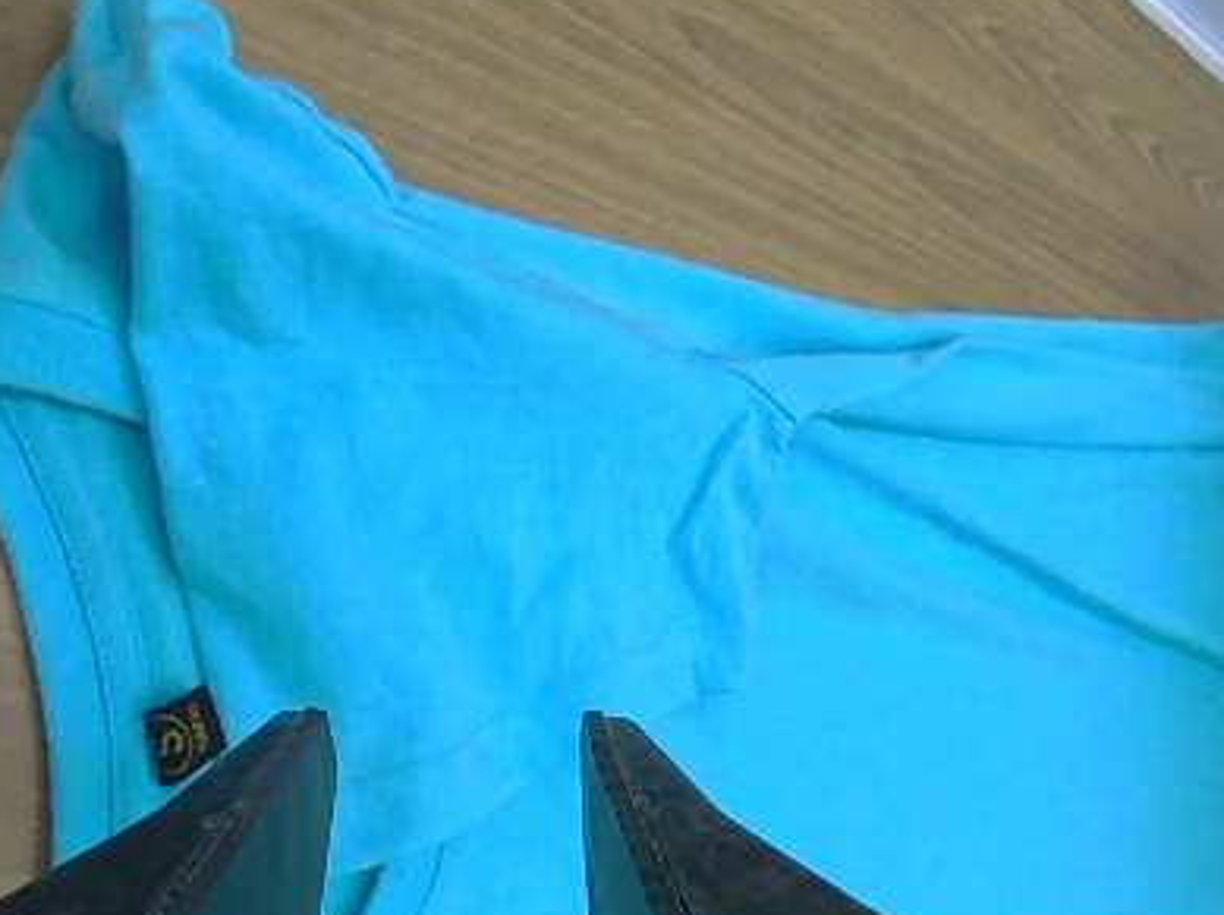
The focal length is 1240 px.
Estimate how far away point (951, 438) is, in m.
0.433
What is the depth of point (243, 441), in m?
0.270
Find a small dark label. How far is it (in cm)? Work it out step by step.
Position in the image: (184, 727)
Opposite edges: (151, 753), (219, 719)
Size in the image = √((219 − 151)² + (753 − 719)²) = 76 px
True size ≈ 1.5 cm
Depth = focal length × true size ÷ size in the image = 1240 × 1.5 ÷ 76 = 24.5 cm
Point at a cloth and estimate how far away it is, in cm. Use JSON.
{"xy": [379, 451], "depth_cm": 28.8}
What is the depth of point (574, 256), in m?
0.333
